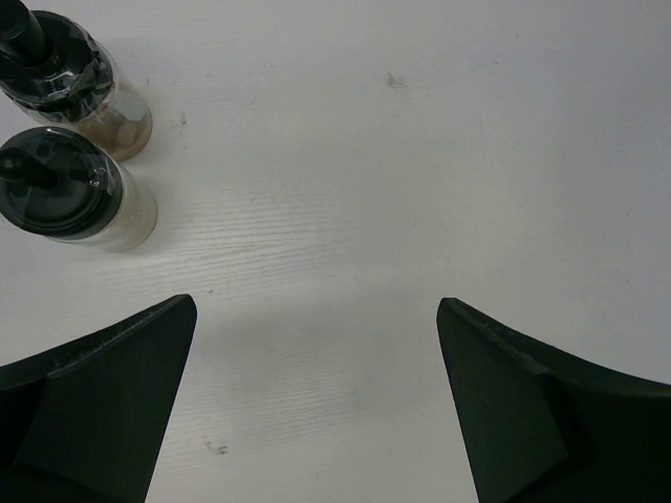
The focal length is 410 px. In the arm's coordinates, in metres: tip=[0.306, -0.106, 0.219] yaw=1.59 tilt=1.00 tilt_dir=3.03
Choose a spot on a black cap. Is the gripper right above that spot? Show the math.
Black cap: pixel (61, 191)
Going straight down, the gripper lands at: (279, 302)
Gap right in the picture ≈ -0.127 m
Gap up in the picture ≈ 0.061 m
Picture right, in the arm's axes = (cos(yaw), sin(yaw)) = (cos(1.59), sin(1.59)) = (-0.019, 1.000)
Picture up, in the arm's axes = (-sin(yaw), cos(yaw)) = (-1.000, -0.019)
Move = gap right * picture right + gap up * picture up = -0.127 * (-0.019, 1.000) + 0.061 * (-1.000, -0.019) = (-0.059, -0.128) m
Goal = tip + move = (0.306, -0.106) + (-0.059, -0.128) = (0.247, -0.234) m
Distance to move = sqrt((-0.059)^2 + (-0.128)^2) = 0.141 m
Lined up (within 0.02 m)? 0.141 >= 0.02, so no
